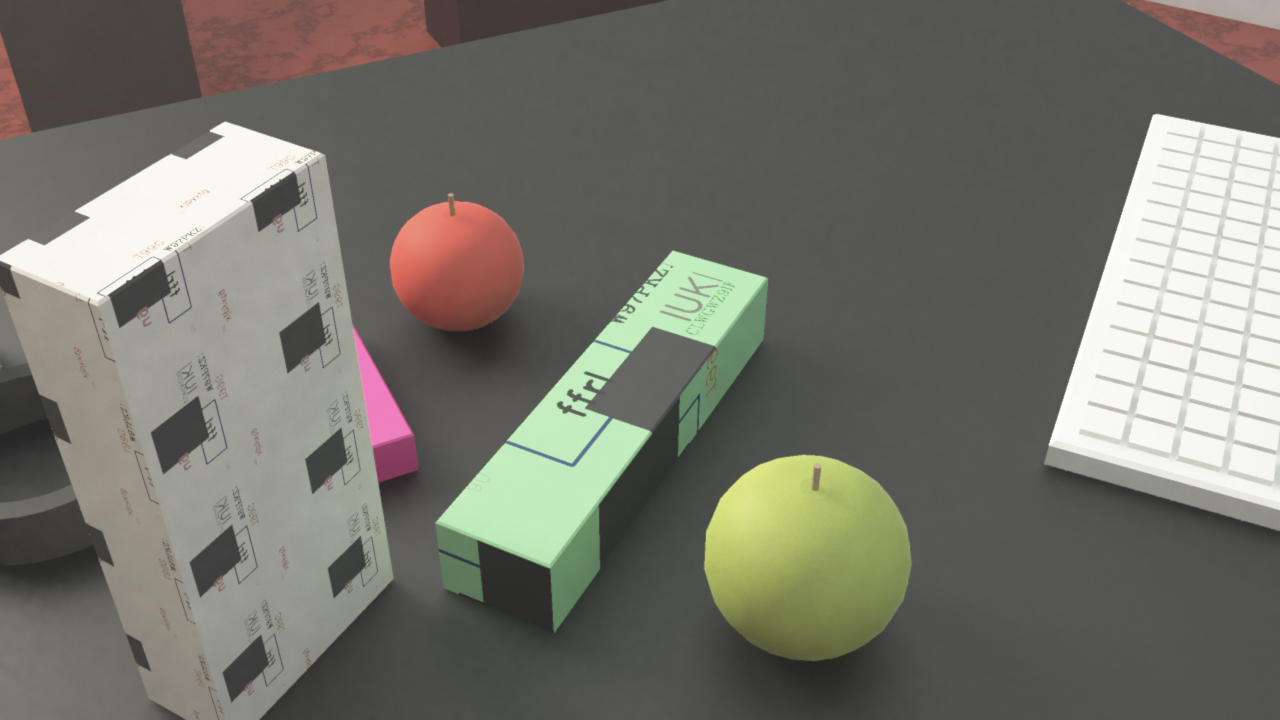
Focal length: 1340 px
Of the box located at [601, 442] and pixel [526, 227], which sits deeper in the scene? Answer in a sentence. It would be pixel [526, 227].
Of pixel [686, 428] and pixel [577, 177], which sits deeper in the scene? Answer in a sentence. It would be pixel [577, 177].
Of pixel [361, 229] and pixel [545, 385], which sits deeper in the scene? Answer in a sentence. It would be pixel [361, 229].
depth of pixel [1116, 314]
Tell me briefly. 59.6 centimeters, roughly.
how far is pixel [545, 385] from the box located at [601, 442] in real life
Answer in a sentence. It comes to 8.7 centimeters.
